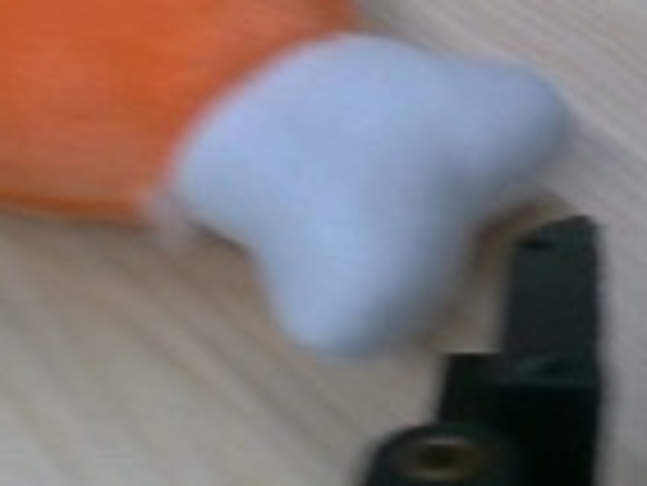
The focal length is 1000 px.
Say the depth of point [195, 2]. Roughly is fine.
0.14 metres
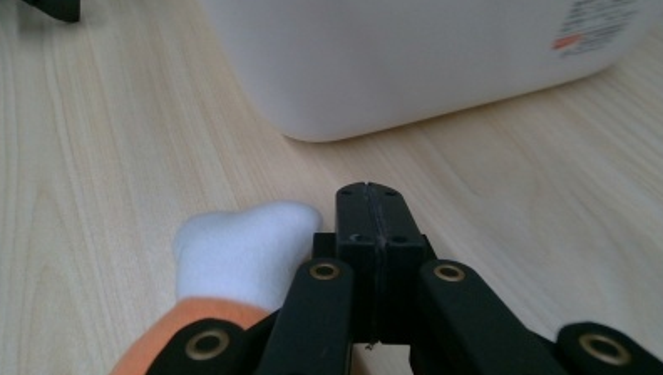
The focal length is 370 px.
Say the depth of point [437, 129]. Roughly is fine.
0.16 metres
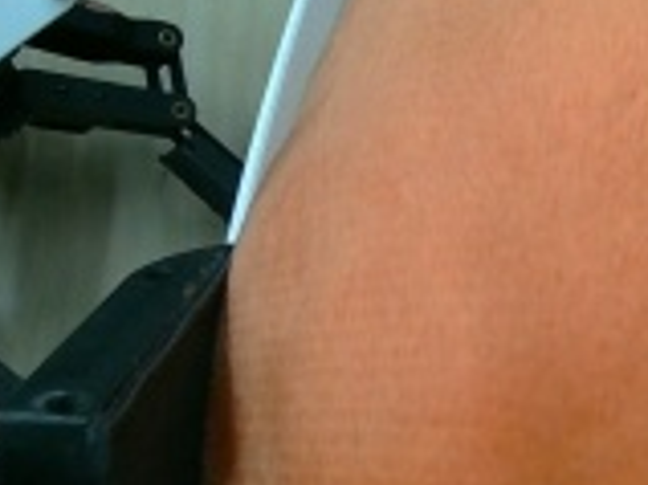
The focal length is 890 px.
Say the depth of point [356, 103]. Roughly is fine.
0.08 metres
